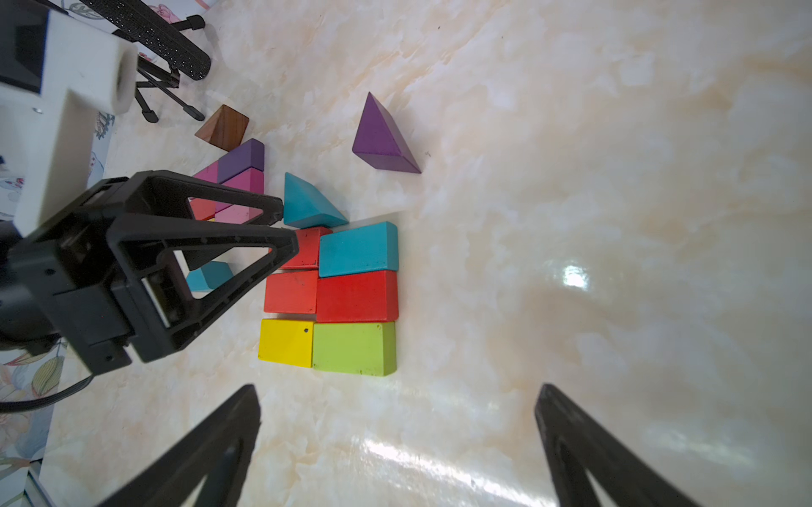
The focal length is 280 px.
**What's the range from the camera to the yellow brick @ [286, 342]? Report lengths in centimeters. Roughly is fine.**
22 cm

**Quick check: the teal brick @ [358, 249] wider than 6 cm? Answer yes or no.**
No

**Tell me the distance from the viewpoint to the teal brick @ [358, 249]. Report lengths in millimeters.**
196 mm

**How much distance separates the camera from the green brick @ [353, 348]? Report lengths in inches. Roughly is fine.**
7 in

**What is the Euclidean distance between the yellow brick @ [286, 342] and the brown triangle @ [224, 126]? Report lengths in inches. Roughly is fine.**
9 in

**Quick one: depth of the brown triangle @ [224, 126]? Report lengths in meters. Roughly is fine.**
0.31 m

